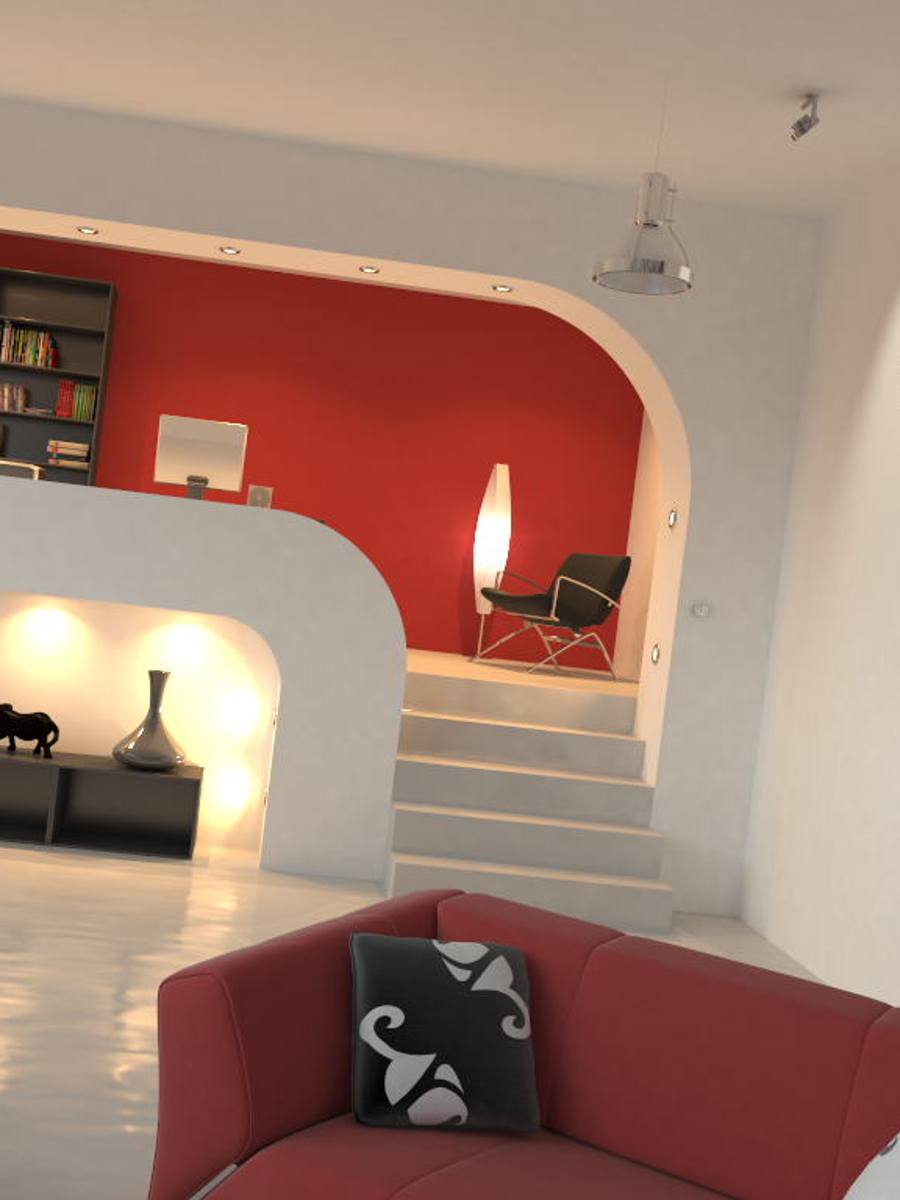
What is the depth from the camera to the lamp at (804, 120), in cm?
530.9
